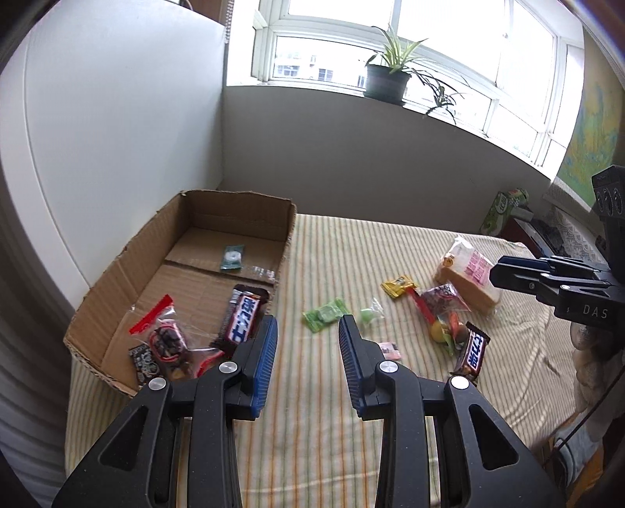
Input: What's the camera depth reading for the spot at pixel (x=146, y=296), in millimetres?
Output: about 224 mm
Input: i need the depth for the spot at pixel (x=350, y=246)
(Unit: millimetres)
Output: about 336 mm
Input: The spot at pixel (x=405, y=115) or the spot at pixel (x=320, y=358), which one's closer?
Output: the spot at pixel (x=320, y=358)
